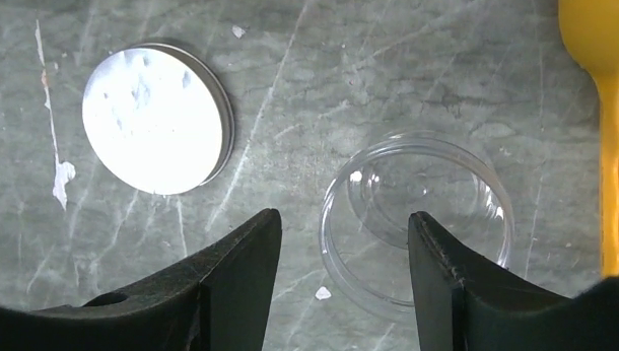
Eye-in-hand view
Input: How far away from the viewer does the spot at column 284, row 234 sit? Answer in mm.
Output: 267
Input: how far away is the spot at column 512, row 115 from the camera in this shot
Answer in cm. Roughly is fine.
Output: 21
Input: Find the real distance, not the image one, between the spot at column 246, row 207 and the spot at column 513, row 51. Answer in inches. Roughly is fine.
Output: 7
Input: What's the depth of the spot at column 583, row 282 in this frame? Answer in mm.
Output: 231
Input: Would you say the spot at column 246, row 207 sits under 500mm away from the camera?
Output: yes
